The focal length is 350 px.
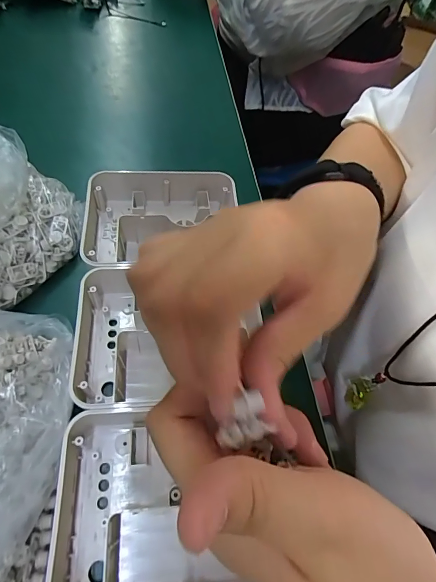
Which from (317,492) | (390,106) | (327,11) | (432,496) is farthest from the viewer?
(327,11)

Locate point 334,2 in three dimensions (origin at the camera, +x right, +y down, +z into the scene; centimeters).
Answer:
(15.4, -38.9, 45.5)

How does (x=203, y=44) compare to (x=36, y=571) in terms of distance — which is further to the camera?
(x=203, y=44)

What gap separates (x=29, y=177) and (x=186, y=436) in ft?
0.90

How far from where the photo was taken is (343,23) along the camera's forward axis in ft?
1.61

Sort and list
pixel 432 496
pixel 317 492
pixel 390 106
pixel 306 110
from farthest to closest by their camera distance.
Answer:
1. pixel 306 110
2. pixel 390 106
3. pixel 432 496
4. pixel 317 492

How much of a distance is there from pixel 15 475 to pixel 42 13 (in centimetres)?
58.8

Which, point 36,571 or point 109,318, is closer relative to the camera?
point 36,571

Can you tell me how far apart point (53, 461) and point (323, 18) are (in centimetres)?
59.5

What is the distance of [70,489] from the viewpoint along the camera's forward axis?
0.21 meters

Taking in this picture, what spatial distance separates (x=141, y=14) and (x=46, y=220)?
0.42m

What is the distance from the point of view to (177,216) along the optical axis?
34.0 cm

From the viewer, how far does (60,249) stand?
28.1 centimetres

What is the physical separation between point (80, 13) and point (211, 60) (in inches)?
8.55

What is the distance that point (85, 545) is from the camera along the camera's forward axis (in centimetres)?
21.0

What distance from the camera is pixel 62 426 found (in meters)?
0.20

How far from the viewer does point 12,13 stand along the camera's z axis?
1.473 feet

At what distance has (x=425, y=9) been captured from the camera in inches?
63.53

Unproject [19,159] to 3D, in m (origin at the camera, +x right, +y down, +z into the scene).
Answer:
(-0.174, -0.115, 0.288)

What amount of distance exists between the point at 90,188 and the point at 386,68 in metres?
0.60

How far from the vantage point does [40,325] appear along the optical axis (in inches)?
9.45

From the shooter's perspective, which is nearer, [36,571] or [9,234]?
[36,571]

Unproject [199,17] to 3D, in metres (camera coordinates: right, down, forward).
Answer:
(-0.030, -0.430, 0.520)
